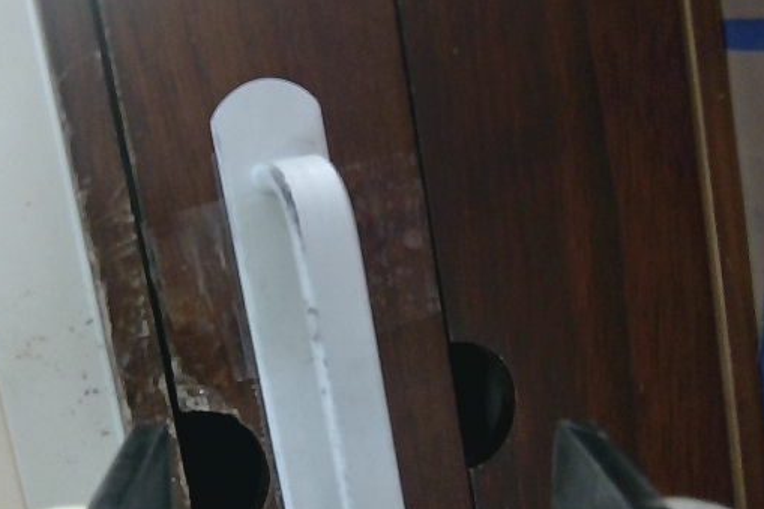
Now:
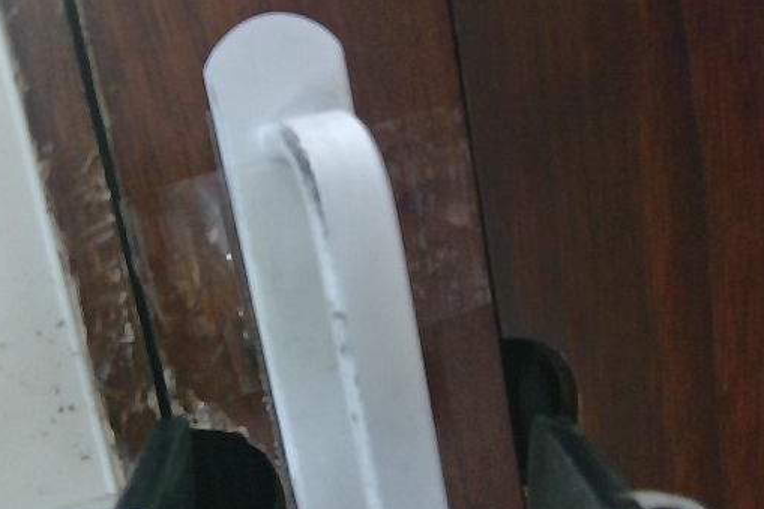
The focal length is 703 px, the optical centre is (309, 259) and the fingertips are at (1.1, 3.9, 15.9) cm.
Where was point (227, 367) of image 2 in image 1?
[223, 358]
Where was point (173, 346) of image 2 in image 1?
[180, 340]
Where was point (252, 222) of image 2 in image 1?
[246, 241]
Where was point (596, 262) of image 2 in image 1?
[528, 279]
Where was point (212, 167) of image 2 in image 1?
[215, 197]
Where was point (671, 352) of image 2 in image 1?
[594, 357]
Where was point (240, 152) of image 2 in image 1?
[238, 186]
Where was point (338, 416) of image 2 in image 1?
[312, 400]
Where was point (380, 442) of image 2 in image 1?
[345, 415]
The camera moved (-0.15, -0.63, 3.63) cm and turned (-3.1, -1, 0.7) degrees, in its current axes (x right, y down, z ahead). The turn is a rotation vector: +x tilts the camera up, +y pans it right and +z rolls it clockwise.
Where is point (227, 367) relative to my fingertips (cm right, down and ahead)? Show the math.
Same point in image 1: (223, 358)
Lens distortion: small
With the camera's turn undone = (223, 358) rotated by (3.1, 1, -0.7) degrees = (237, 320)
Shift in y = 320 - 367 = -47 px
Pixels from centre = 320 - 259 = 61 px
Depth = (focal length * move down - pixels from centre * move ahead) / shift = (703 * (-0.63) - 61 * 3.63) / (-47) = (-442.89 - 221.43) / (-47) = -664.32 / (-47) = 14.1 cm
Right of the camera = (x - centre x) * depth / focal length = (227 - 309) * 14.1 / 703 = -1.6 cm
Down from the camera = (y - centre y) * depth / focal length = (367 - 259) * 14.1 / 703 = 2.2 cm
Offset = (right, down, depth) - fingertips = (-1.6, 2.2, 14.1) - (1.1, 3.9, 15.9) = (-2.7, -1.7, -1.8) cm
Between the fingers? no
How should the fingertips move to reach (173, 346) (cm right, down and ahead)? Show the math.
Same point in image 1: (180, 340)
Lens distortion: small
With the camera's turn undone = (180, 340) rotated by (3.1, 1, -0.7) degrees = (194, 303)
Shift in y = 303 - 346 = -43 px
Pixels from centre = 303 - 259 = 44 px
Depth = (focal length * move down - pixels from centre * move ahead) / shift = (703 * (-0.63) - 44 * 3.63) / (-43) = (-442.89 - 159.72) / (-43) = -602.61 / (-43) = 14.0 cm
Right of the camera = (x - centre x) * depth / focal length = (173 - 309) * 14.0 / 703 = -2.7 cm
Down from the camera = (y - centre y) * depth / focal length = (346 - 259) * 14.0 / 703 = 1.7 cm
Offset = (right, down, depth) - fingertips = (-2.7, 1.7, 14.0) - (1.1, 3.9, 15.9) = (-3.8, -2.2, -1.9) cm
Between the fingers? no
